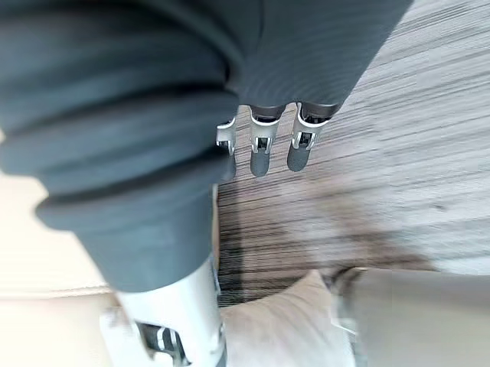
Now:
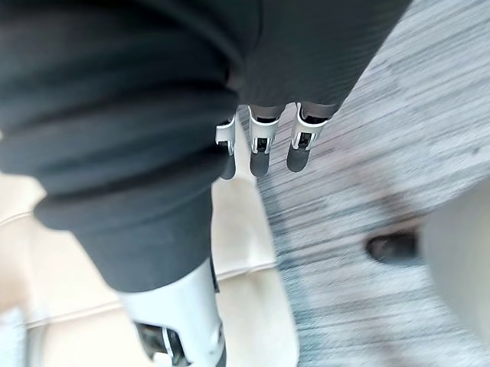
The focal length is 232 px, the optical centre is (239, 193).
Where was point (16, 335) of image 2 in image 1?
out of view
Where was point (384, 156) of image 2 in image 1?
[346, 194]
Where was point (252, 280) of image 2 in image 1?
hidden
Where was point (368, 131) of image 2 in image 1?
[336, 167]
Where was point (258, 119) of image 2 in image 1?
on the gripper
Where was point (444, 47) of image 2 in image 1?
[427, 95]
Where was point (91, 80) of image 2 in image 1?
on the gripper
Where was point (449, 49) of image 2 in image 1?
[432, 98]
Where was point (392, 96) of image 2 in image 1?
[365, 136]
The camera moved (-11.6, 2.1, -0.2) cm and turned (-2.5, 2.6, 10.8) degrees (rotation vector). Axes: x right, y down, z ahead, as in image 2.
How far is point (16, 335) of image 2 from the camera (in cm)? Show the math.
In image 1: out of view, so can't triangulate
Depth ≈ 31.1 cm
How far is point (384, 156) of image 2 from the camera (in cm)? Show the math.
In image 1: (346, 194)
Lens distortion: small
Corrected for the turn = (346, 194) rotated by (2.5, -2.6, -10.8) degrees = (331, 165)
Disparity in x = 331 - 384 = -53 px
Pixels from centre = 331 - 239 = 92 px
Depth = (focal length * move right - pixels from centre * move ahead) / disparity = (232 * (-11.6) - 92 * (-0.2)) / (-53) = (-2691.2 - (-18.4)) / (-53) = -2672.8 / (-53) = 50.4 cm
